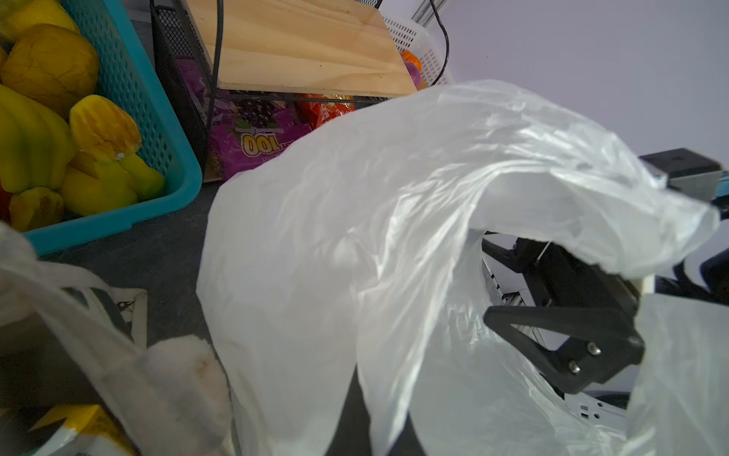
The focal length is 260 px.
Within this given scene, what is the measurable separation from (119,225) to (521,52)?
738 mm

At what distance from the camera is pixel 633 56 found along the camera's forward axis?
0.458m

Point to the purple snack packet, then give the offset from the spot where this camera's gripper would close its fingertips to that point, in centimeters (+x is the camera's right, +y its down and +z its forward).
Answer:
(253, 134), offset (-14.3, -15.5, 22.3)

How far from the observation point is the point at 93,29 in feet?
0.886

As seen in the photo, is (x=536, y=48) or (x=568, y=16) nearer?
(x=568, y=16)

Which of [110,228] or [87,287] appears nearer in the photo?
[87,287]

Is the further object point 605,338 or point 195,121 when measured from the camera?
point 195,121

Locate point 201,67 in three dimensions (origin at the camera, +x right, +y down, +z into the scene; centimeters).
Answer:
(-14.2, -12.5, 21.7)

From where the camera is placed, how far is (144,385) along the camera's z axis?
85 mm

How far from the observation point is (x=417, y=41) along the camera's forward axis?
68.2cm

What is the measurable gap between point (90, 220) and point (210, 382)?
0.184m

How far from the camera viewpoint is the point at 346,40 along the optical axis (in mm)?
333

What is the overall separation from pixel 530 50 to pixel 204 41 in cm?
62.9

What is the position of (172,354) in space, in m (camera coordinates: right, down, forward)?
(-0.067, 0.041, 0.087)

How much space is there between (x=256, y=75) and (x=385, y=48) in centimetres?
22.9

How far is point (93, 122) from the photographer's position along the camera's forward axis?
0.602ft

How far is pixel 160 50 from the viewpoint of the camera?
0.303 metres

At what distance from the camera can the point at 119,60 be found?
255 millimetres
